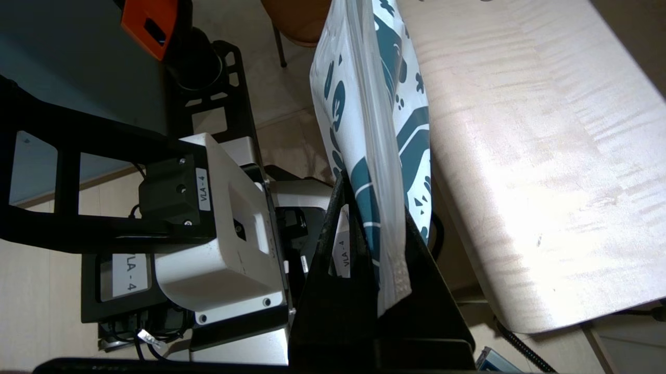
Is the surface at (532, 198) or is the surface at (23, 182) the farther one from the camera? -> The surface at (23, 182)
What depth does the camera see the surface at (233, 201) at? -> 0.415 m
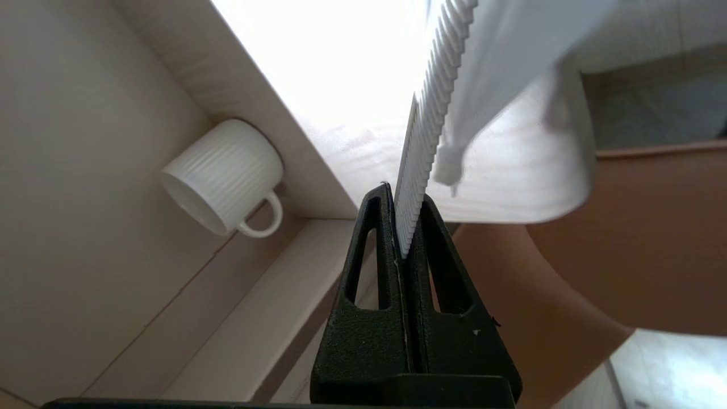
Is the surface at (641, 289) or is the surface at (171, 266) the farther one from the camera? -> The surface at (641, 289)
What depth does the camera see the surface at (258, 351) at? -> 0.329 m
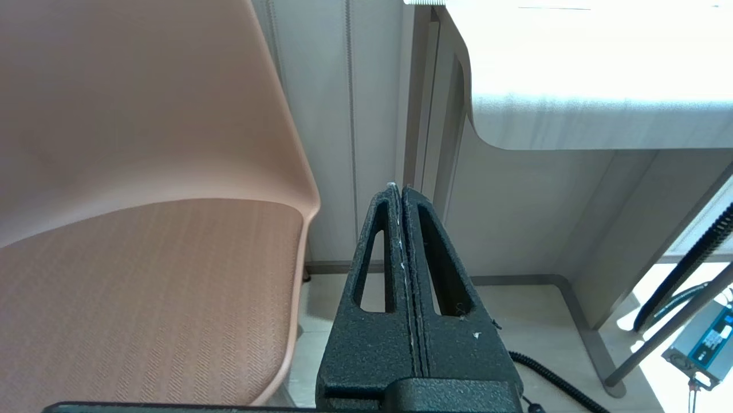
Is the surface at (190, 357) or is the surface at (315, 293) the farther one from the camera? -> The surface at (315, 293)
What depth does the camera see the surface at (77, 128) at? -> 0.564 m
